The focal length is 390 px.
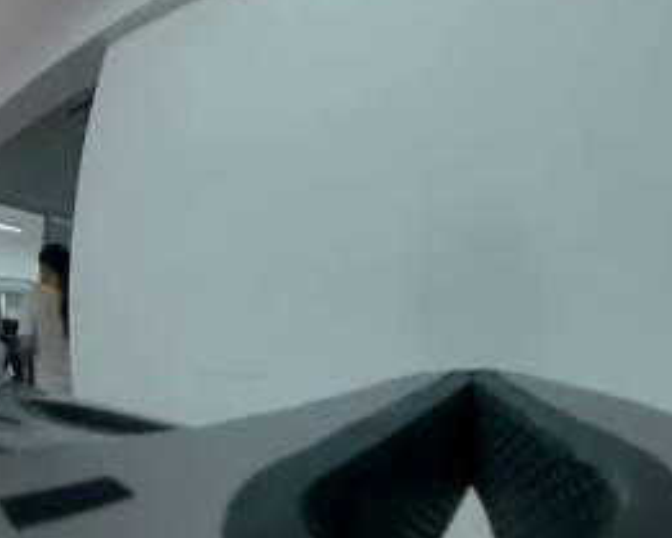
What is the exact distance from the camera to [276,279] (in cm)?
86.3

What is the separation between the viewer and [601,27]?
53.8 cm

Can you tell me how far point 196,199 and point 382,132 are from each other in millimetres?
512

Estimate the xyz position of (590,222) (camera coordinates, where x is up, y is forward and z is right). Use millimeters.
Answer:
(64, 556, 423)

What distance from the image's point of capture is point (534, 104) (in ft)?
1.991

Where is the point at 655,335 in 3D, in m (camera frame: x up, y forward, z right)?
(-0.140, 0.500, 0.500)

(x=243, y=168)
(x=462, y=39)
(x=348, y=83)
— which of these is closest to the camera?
(x=462, y=39)

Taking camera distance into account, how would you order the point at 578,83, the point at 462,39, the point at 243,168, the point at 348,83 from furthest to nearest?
1. the point at 243,168
2. the point at 348,83
3. the point at 462,39
4. the point at 578,83

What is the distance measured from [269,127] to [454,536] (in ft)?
3.060

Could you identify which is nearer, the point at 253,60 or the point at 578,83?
the point at 578,83

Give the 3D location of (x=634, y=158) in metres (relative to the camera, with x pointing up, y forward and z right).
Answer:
(0.176, 0.515, 0.507)

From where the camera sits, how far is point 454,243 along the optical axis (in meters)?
0.676

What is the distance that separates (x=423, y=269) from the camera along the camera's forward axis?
2.311 feet

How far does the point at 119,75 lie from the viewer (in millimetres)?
1287

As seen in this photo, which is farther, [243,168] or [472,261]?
[243,168]

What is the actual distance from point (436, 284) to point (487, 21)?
1.836ft

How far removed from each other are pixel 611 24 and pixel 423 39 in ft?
1.342

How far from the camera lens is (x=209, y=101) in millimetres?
1023

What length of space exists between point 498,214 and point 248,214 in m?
0.555

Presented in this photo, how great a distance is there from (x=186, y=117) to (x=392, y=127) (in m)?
0.631

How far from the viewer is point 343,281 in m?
0.784

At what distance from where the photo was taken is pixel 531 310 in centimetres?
60.5
